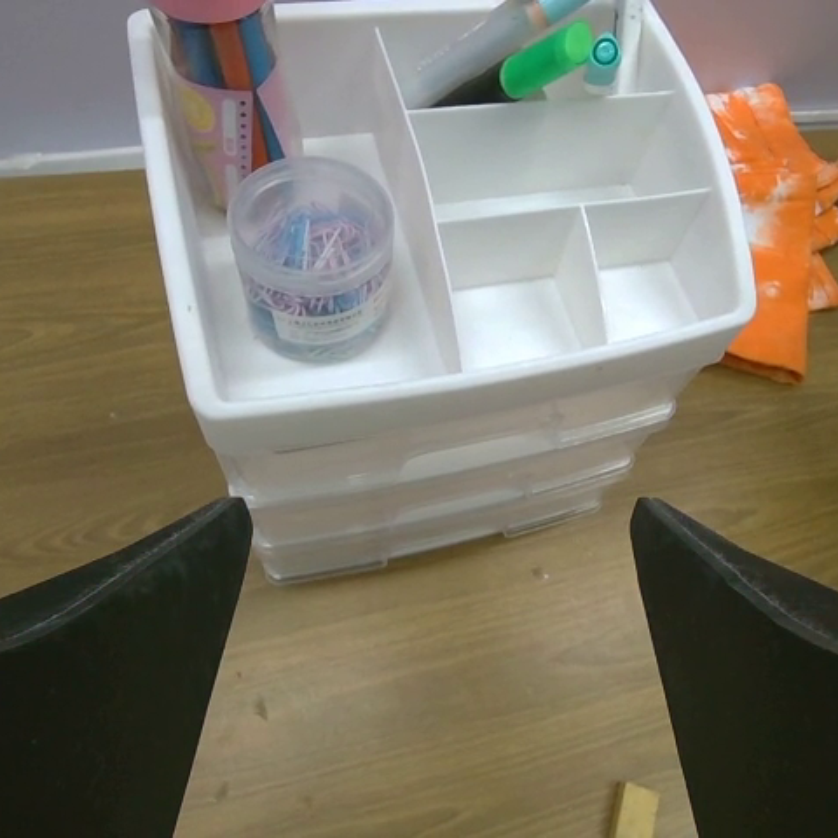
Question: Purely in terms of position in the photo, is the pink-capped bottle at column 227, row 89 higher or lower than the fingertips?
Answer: In the photo, the pink-capped bottle at column 227, row 89 appears higher than the fingertips.

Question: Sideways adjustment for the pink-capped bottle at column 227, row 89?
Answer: Approximately 8.1 cm left.

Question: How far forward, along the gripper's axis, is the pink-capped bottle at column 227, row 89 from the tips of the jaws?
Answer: The pink-capped bottle at column 227, row 89: 17.2 cm.

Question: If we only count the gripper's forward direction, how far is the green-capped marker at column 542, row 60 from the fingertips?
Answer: I'd say 20.3 cm.

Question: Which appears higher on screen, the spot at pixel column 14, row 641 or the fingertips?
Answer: The fingertips are higher in the camera image.

